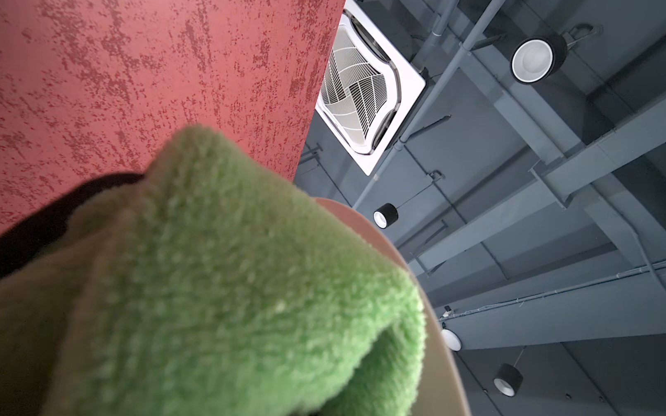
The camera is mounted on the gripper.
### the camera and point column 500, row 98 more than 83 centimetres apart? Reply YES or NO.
YES

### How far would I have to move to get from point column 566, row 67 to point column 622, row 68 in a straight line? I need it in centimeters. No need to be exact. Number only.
28

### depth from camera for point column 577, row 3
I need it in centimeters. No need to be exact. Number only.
156

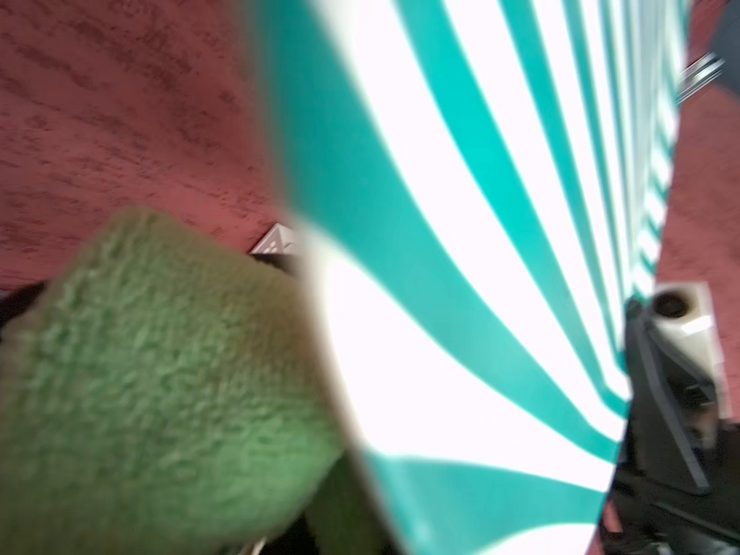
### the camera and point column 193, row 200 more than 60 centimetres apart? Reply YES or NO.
NO

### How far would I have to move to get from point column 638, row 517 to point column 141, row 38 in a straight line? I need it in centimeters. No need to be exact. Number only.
46

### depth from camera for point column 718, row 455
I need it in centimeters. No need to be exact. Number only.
15

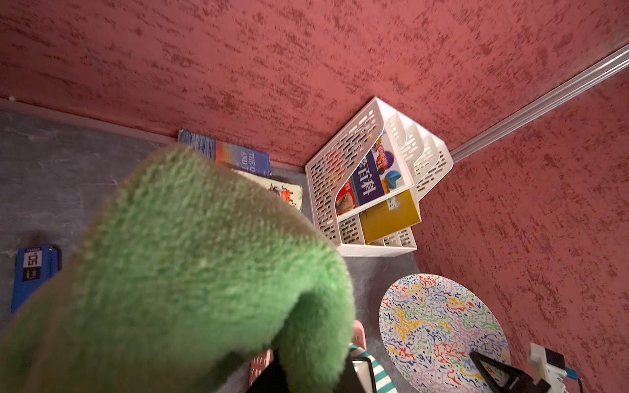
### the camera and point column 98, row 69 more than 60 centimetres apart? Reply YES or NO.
NO

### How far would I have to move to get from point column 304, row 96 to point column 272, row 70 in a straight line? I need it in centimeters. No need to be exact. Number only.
9

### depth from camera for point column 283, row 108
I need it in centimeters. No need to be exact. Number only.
47

